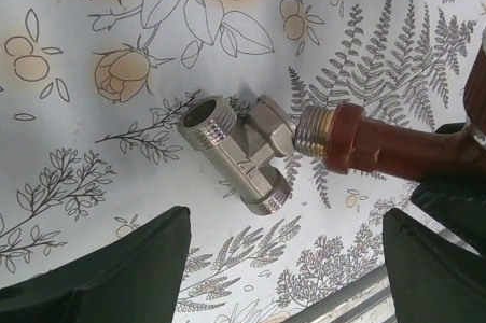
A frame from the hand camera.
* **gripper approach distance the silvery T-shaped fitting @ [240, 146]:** 2.3cm
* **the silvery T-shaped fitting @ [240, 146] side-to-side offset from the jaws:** 1.6cm to the left
